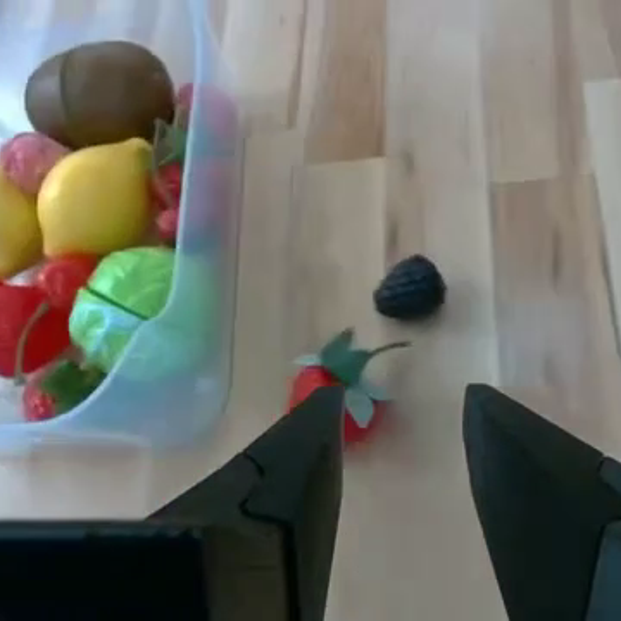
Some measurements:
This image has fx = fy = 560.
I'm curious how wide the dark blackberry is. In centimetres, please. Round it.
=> 2 centimetres
